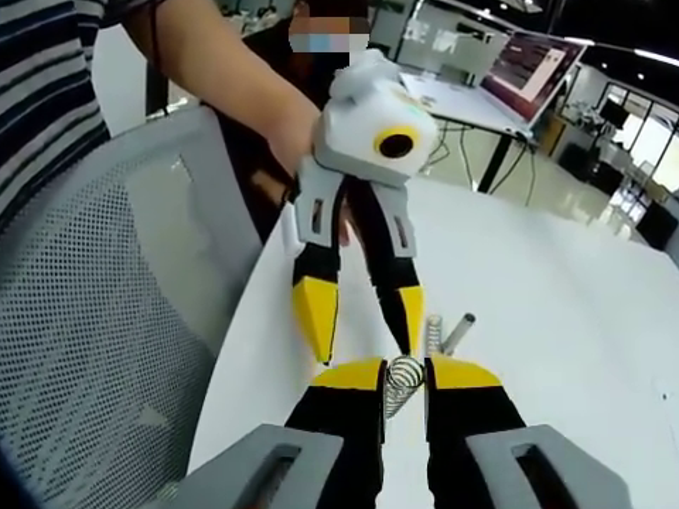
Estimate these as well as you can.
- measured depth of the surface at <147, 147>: 20 centimetres
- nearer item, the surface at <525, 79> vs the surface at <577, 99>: The surface at <525, 79>
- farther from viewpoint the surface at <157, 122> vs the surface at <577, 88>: The surface at <577, 88>
